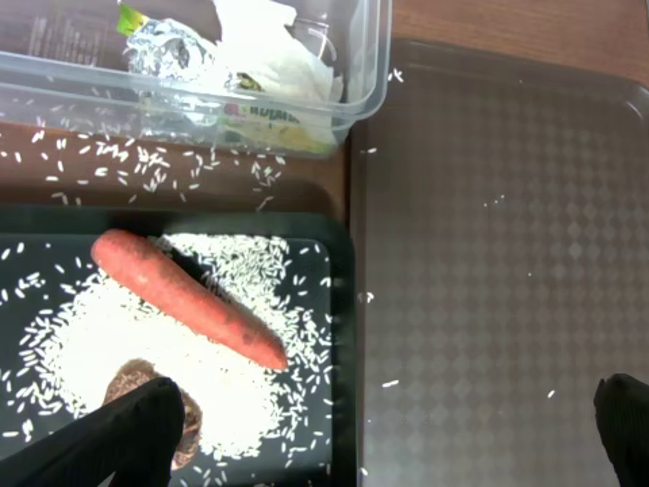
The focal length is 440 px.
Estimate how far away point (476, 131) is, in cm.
36.1
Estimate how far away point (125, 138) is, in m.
0.291
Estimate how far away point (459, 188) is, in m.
0.348
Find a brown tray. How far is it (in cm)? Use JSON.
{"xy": [518, 225], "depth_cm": 35.6}
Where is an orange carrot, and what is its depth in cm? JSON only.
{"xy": [125, 254], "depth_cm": 25.1}
